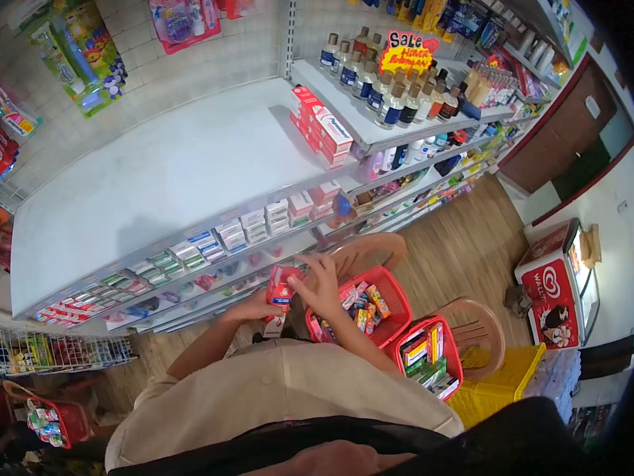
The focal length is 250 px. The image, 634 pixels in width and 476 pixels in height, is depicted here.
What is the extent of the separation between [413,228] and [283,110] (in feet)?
5.06

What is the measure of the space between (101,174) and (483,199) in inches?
109.95

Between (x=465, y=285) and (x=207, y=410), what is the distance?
1.94m

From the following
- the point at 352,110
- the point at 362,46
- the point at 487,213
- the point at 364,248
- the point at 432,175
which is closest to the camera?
the point at 352,110

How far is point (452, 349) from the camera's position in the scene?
86.5 cm

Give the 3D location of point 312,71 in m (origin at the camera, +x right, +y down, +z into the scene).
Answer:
(0.003, -0.398, 0.491)

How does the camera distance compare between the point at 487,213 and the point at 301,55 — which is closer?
the point at 301,55

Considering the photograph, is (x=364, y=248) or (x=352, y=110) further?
(x=364, y=248)

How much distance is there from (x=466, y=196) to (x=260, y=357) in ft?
7.81

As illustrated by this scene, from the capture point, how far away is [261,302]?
19.73 inches

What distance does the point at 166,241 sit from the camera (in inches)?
13.41

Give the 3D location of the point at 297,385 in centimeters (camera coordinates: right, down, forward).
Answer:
(-1.8, 17.6, 25.5)

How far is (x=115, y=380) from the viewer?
1007 mm

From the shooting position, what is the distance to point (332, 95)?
1.532ft

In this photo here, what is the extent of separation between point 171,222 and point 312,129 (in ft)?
0.96

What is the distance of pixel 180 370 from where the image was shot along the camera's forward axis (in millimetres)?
354

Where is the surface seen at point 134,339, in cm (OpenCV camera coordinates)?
(-114.3, 66.8, 114.3)

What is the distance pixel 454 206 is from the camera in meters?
1.91

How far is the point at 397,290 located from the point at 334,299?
533 millimetres

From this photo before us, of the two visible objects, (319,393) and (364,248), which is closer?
(319,393)

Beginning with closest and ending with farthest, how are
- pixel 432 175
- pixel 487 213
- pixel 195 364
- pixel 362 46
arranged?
pixel 195 364 < pixel 362 46 < pixel 432 175 < pixel 487 213

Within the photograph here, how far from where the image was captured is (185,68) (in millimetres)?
390

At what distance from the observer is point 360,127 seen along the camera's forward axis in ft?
1.43
